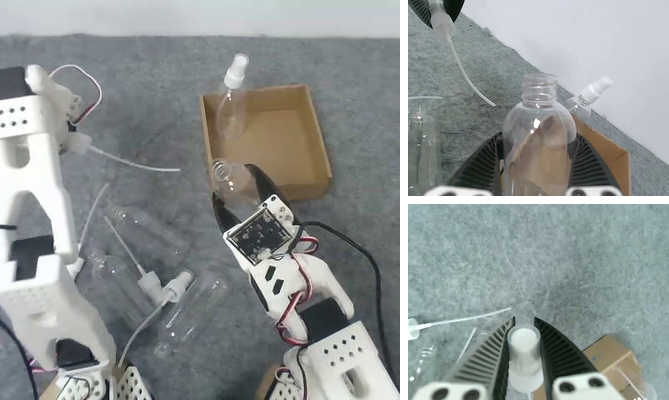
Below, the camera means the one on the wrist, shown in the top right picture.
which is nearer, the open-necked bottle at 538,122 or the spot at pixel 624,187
open-necked bottle at 538,122

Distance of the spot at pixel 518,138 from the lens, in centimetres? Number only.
11.6

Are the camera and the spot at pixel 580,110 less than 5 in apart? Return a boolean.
False

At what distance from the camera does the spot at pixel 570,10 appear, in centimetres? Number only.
41.0

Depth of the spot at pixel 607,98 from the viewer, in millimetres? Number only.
440

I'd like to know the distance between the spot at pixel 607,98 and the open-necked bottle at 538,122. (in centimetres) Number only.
36.2

